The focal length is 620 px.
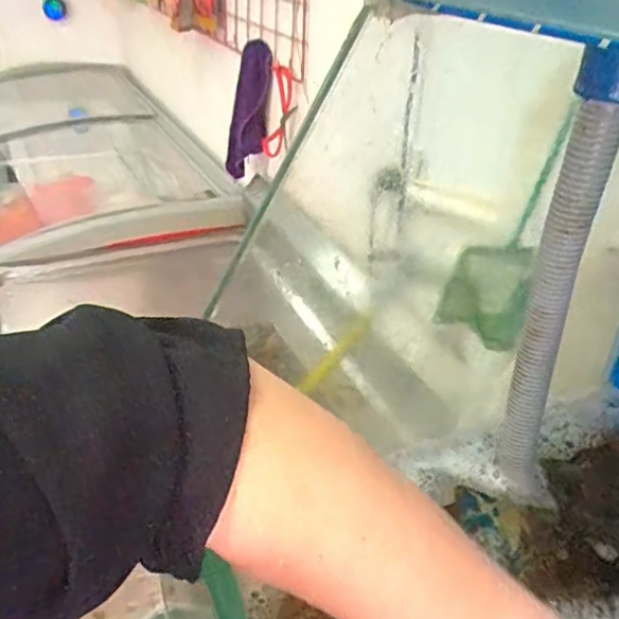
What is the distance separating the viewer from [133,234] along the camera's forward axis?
1.41 meters

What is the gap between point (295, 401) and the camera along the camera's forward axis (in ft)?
0.91

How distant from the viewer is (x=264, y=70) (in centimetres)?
118.7

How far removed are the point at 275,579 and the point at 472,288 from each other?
315 mm

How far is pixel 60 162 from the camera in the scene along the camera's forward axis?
220.6cm

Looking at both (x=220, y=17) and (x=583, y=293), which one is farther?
(x=220, y=17)

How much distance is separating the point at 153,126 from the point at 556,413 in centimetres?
184.6

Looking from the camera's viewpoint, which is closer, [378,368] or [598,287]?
[598,287]

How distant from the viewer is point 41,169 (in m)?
2.25

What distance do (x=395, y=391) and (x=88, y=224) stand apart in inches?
34.58

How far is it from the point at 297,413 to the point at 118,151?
2.05 meters

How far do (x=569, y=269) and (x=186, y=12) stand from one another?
1.46 meters

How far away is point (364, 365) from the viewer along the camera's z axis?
808 millimetres

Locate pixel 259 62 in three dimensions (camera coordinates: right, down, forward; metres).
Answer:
(-0.095, -0.468, 1.170)

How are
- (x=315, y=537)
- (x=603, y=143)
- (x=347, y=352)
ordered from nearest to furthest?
(x=315, y=537)
(x=603, y=143)
(x=347, y=352)

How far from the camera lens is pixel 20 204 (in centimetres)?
187.2

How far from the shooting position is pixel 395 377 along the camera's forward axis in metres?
0.83

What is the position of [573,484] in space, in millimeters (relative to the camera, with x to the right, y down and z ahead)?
(196, 130, 458)

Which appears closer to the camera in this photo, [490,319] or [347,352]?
[490,319]

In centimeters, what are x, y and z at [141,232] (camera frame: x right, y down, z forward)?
(-38.5, -17.6, 141.9)

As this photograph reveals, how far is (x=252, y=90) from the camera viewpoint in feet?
4.04

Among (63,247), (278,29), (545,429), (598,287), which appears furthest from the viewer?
(63,247)

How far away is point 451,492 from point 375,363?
374 mm
